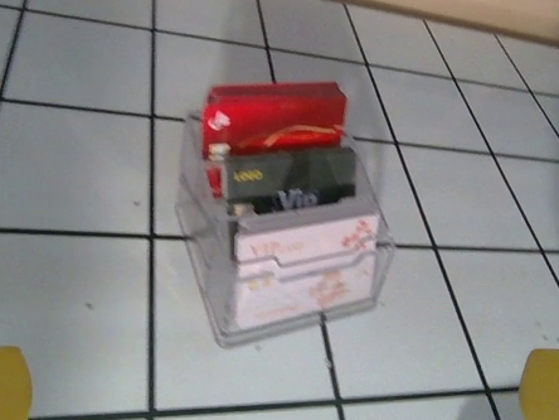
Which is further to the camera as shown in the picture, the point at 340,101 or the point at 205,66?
the point at 205,66

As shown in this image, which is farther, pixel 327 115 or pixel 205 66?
pixel 205 66

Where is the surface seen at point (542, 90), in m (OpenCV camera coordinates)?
(0.289, -0.132, 0.548)

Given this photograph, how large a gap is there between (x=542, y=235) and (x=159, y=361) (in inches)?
12.49

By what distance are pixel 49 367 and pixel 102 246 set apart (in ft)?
0.23

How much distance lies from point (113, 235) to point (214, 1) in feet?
0.88

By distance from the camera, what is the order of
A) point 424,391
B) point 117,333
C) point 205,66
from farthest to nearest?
1. point 205,66
2. point 424,391
3. point 117,333

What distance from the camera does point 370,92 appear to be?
0.45 meters

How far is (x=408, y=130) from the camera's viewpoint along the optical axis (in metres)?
0.43

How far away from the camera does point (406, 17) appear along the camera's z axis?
550 mm

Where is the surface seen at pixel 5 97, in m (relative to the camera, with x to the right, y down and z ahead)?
(-0.181, -0.074, 0.320)

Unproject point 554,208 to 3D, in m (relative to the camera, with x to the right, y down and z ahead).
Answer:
(0.236, -0.001, 0.431)

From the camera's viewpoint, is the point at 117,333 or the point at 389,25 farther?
the point at 389,25

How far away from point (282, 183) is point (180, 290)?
0.274 ft

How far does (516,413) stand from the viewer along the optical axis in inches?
11.98

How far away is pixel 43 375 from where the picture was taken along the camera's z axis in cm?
23.6

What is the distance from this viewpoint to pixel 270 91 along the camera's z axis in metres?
0.28

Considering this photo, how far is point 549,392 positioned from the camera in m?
0.09

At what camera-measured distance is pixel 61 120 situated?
324 mm

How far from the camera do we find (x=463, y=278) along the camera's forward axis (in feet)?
1.16

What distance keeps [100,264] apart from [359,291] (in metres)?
0.15

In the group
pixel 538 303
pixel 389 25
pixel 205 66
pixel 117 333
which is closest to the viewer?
pixel 117 333

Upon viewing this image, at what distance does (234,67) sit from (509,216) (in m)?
0.26
